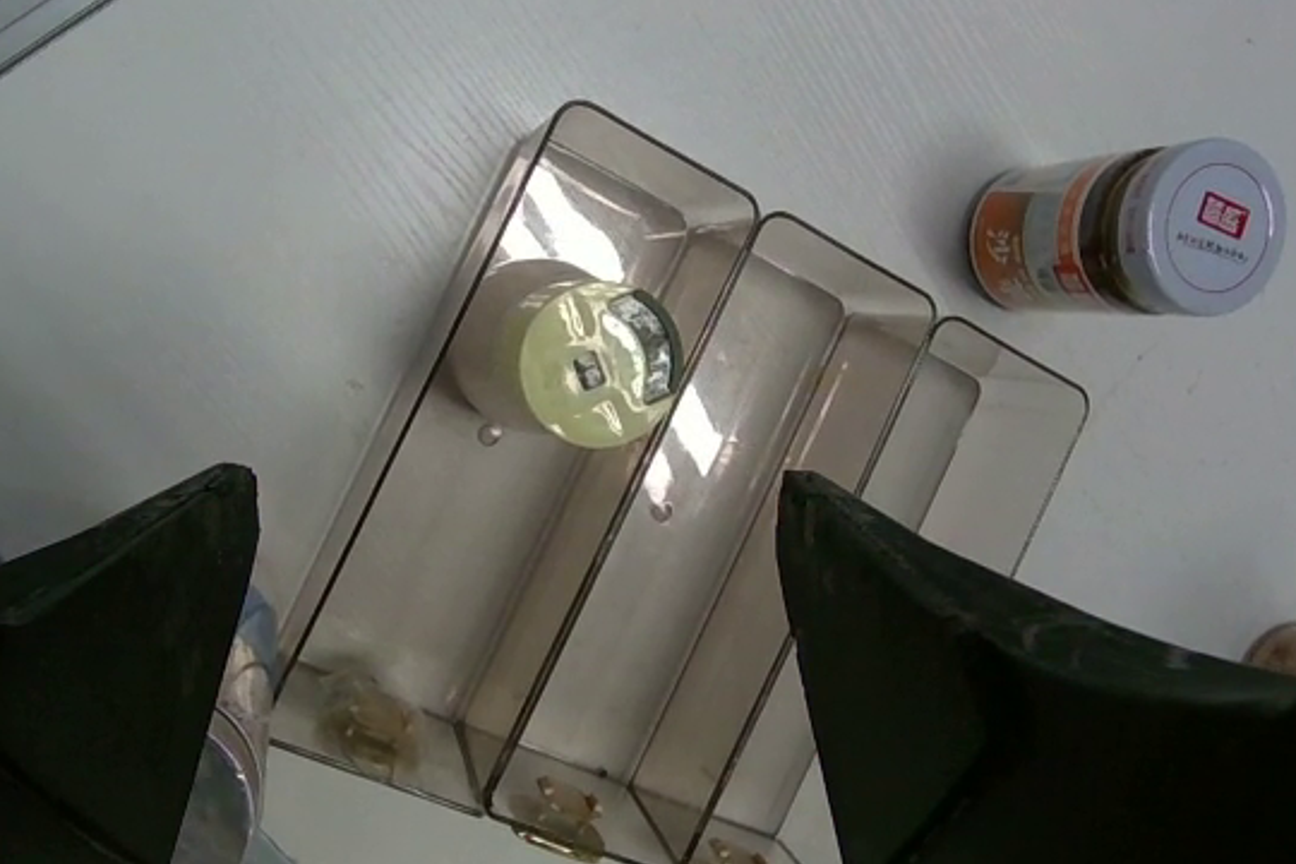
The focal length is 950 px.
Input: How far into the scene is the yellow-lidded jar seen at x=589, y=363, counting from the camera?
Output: 26 centimeters.
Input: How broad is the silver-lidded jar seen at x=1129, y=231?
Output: It measures about 6 centimeters.
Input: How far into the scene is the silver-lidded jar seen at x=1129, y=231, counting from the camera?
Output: It's about 32 centimeters away.
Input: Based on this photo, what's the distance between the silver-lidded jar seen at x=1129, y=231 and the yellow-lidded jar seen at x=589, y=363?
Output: About 21 centimeters, straight-line.
